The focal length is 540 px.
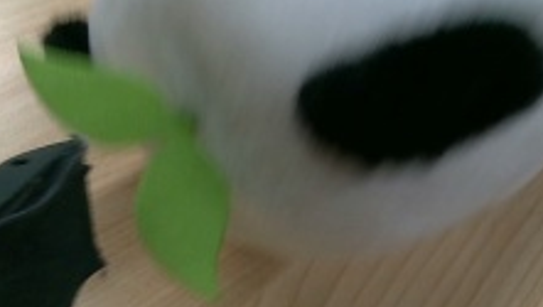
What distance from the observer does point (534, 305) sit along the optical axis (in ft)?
0.625

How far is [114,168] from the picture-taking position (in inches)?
8.20

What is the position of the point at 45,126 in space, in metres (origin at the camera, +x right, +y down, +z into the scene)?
(-0.091, -0.011, 0.218)

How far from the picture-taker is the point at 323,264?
0.627 ft

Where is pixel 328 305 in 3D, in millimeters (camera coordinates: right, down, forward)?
(19, 52, 181)

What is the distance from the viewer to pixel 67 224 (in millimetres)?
81

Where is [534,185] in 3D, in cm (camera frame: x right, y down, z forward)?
(11.7, 1.4, 23.2)

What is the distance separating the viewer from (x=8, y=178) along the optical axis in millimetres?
79

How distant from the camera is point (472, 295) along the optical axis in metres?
0.190

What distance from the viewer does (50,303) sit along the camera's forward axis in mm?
78

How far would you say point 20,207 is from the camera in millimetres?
75

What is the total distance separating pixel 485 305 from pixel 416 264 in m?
0.028

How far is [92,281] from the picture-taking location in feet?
0.577
